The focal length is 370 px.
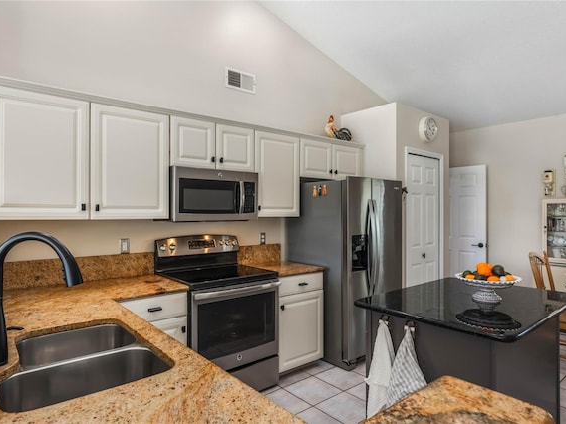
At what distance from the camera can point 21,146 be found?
2093mm

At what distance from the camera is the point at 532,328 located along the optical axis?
164cm

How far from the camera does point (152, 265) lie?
294cm

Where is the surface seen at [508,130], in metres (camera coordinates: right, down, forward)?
(2.93, -1.06, 4.91)

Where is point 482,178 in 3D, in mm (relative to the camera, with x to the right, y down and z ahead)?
(2681, -449, 5060)

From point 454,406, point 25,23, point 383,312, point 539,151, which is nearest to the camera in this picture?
point 454,406

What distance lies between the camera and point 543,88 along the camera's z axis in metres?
4.04

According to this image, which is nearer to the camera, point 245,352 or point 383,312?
point 383,312

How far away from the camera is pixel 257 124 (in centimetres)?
339

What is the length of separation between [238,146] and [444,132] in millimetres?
2788

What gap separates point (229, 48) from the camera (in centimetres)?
345

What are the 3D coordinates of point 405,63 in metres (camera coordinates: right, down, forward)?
(1.29, -1.58, 3.98)

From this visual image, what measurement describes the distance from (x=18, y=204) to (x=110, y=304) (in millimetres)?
844

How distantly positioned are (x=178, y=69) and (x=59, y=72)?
922 mm

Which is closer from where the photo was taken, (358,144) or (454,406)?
(454,406)

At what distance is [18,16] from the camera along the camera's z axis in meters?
2.37

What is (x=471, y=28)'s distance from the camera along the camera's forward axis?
333 cm

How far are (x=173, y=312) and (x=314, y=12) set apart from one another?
303 cm

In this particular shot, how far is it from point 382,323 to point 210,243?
168 centimetres

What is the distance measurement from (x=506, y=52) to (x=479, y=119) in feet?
4.77

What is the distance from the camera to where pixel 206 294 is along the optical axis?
2476mm

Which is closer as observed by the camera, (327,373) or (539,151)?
(327,373)

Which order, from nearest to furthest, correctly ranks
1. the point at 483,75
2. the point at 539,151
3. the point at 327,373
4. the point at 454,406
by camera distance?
the point at 454,406 → the point at 327,373 → the point at 483,75 → the point at 539,151
